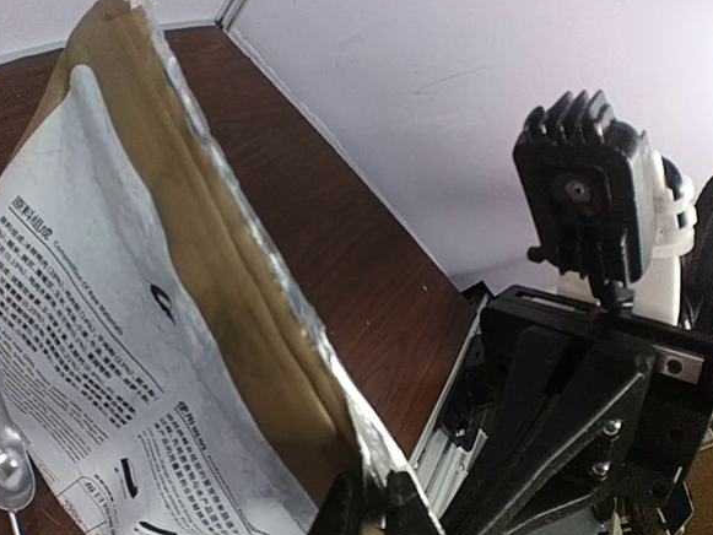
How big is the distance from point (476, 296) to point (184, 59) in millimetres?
633

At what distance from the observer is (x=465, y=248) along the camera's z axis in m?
0.720

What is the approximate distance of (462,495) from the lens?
101mm

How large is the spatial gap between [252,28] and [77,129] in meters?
0.732

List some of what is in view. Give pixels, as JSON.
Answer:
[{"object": "bag", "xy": [114, 339]}]

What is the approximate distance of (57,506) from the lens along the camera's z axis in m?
0.219

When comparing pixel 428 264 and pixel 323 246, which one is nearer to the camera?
pixel 323 246

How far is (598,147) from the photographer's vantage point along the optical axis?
0.301 ft

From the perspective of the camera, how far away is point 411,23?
0.570m

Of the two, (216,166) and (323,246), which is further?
(323,246)

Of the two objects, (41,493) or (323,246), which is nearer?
(41,493)

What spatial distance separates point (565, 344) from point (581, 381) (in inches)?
0.67

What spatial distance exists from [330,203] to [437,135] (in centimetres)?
21.6

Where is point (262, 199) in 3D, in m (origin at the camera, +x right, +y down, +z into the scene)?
(-0.119, -0.086, 0.508)

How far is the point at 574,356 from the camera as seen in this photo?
5.09 inches

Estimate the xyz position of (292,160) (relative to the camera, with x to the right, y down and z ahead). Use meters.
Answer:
(-0.093, -0.156, 0.583)

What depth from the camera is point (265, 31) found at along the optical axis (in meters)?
0.678

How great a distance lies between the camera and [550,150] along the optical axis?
104 millimetres
